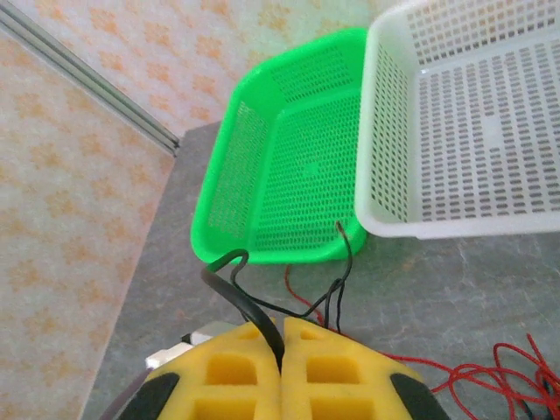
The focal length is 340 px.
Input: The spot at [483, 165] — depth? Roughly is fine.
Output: 41 centimeters.
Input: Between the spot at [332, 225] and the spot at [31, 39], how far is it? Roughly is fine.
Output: 65 centimeters.
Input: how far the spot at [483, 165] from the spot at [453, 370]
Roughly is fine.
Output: 23 centimeters.
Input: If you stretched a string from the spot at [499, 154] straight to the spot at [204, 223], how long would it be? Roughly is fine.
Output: 39 centimeters.
